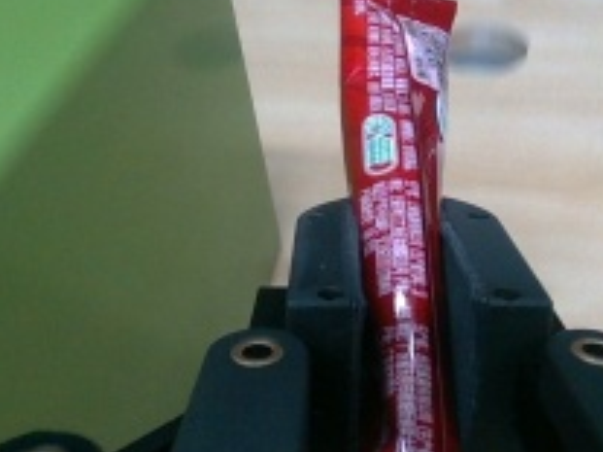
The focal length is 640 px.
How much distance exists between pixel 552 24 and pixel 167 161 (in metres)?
0.261

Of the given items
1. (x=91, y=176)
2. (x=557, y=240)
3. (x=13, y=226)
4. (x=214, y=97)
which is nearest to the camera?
(x=13, y=226)

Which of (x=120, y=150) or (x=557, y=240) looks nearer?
(x=120, y=150)

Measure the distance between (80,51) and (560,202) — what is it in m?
0.189

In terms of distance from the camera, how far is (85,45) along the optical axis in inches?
4.36

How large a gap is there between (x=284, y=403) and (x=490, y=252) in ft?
0.122

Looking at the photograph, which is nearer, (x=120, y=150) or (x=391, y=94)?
(x=391, y=94)

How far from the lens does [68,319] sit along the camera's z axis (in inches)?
4.27

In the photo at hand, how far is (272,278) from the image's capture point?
0.234 metres

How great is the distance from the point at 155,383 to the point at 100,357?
26mm

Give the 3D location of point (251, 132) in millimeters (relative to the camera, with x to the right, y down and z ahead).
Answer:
(-16, -30, 204)

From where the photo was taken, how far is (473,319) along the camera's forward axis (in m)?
0.074

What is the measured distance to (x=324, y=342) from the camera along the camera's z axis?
75 mm

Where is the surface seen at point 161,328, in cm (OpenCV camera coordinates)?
(-3.1, 2.3, 14.4)

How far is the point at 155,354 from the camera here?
14.2 centimetres

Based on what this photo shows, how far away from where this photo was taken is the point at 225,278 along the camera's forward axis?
0.606ft

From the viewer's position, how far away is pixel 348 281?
0.078 meters

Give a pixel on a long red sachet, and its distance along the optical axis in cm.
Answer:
(397,153), 9.3 cm
